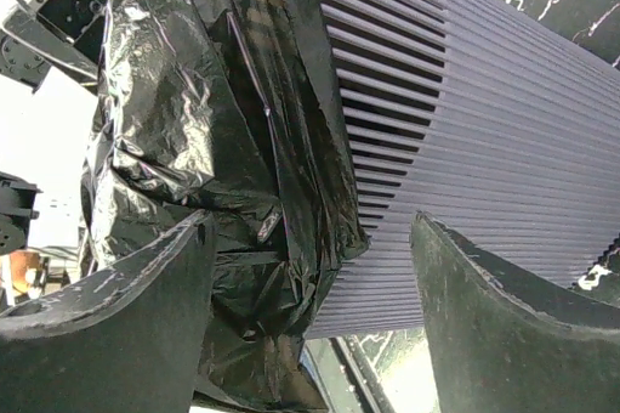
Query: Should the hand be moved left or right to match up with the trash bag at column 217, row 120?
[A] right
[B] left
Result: B
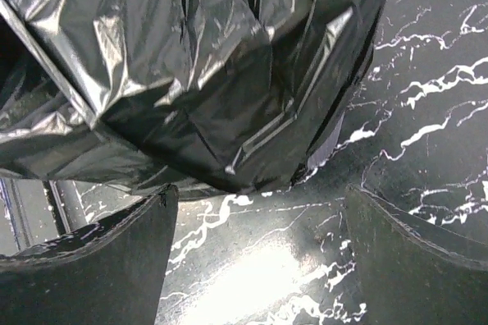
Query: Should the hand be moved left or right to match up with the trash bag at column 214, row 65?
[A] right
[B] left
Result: B
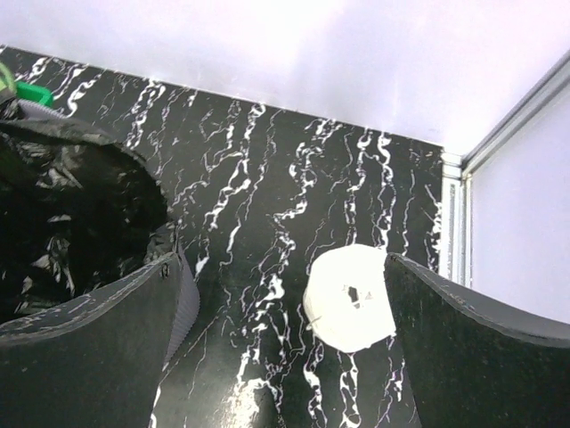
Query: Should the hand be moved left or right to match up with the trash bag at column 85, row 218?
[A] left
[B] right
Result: A
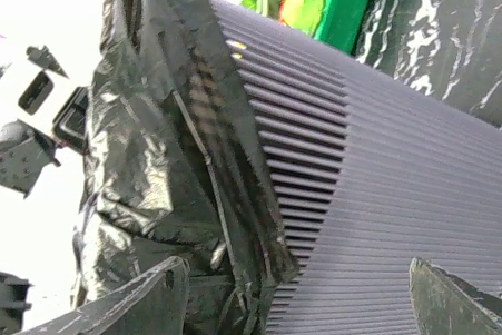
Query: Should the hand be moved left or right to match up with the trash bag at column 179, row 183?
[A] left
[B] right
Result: A
